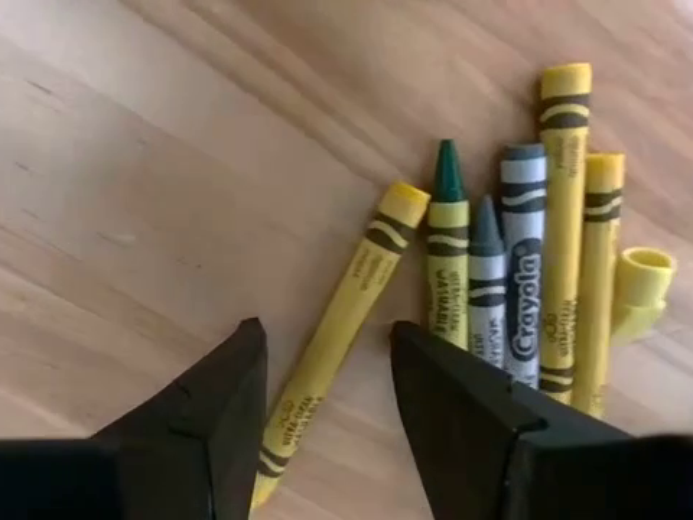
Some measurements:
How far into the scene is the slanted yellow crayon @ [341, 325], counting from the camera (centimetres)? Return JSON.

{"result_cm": 10.7}

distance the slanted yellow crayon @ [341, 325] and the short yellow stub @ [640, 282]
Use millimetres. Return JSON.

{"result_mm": 69}

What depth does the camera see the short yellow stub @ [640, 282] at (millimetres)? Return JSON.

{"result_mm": 106}

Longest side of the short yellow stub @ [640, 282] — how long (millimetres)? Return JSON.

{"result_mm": 22}

